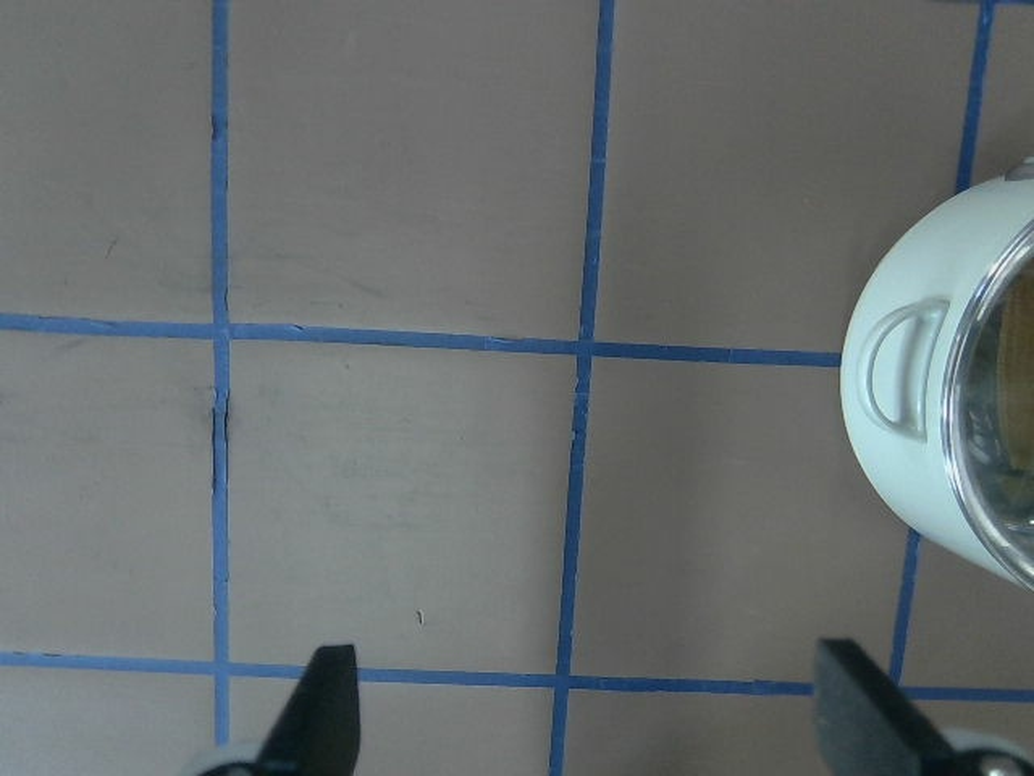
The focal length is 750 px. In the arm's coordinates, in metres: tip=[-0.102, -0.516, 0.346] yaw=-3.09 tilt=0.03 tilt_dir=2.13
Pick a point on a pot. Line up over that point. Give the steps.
Pot: at (939, 346)
Going straight down, the gripper lands at: (531, 406)
Gap right in the image ≈ 0.207 m
Gap up in the image ≈ 0.047 m
Image right, in the arm's axes = (cos(yaw), sin(yaw)) = (cos(-3.09), sin(-3.09)) = (-0.999, -0.052)
Image up, in the arm's axes = (-sin(yaw), cos(yaw)) = (0.052, -0.999)
Move = gap right · image right + gap up · image up = 0.207 · (-0.999, -0.052) + 0.047 · (0.052, -0.999) = (-0.204, -0.058) m
Target = tip + move = (-0.102, -0.516) + (-0.204, -0.058) = (-0.306, -0.574) m
Length of the move = √((-0.204)² + (-0.058)²) = 0.212 m
Already lined up (within 0.02 m)? 0.212 ≥ 0.02, so no
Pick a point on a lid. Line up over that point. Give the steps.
Lid: at (989, 388)
Going straight down, the gripper lands at: (531, 406)
Gap right in the image ≈ 0.297 m
Gap up in the image ≈ 0.012 m
Image right, in the arm's axes = (cos(yaw), sin(yaw)) = (cos(-3.09), sin(-3.09)) = (-0.999, -0.052)
Image up, in the arm's axes = (-sin(yaw), cos(yaw)) = (0.052, -0.999)
Move = gap right · image right + gap up · image up = 0.297 · (-0.999, -0.052) + 0.012 · (0.052, -0.999) = (-0.296, -0.027) m
Target = tip + move = (-0.102, -0.516) + (-0.296, -0.027) = (-0.398, -0.543) m
Length of the move = √((-0.296)² + (-0.027)²) = 0.297 m
Already lined up (within 0.02 m)? 0.297 ≥ 0.02, so no
